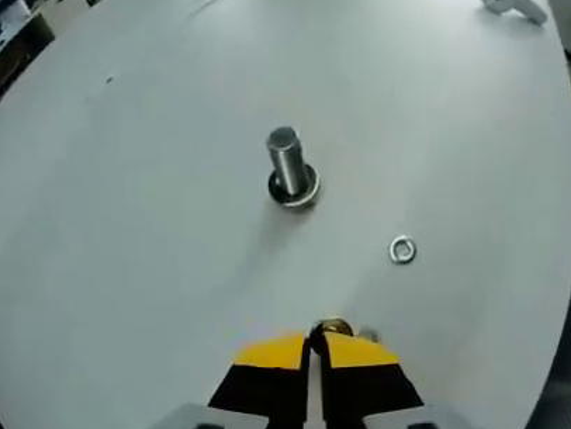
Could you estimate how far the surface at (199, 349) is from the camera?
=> In this image, the depth of the surface at (199, 349) is roughly 18.9 centimetres.
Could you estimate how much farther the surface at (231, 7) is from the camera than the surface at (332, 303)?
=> From the camera, the surface at (231, 7) is more distant than the surface at (332, 303) by 19.7 centimetres.
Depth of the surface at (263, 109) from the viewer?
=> From the lens, the surface at (263, 109) is about 27.0 centimetres away.
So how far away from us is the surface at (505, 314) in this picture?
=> The surface at (505, 314) appears at a camera distance of 16.0 centimetres.
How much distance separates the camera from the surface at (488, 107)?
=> Seen from the camera, the surface at (488, 107) lies at a depth of 23.3 centimetres.
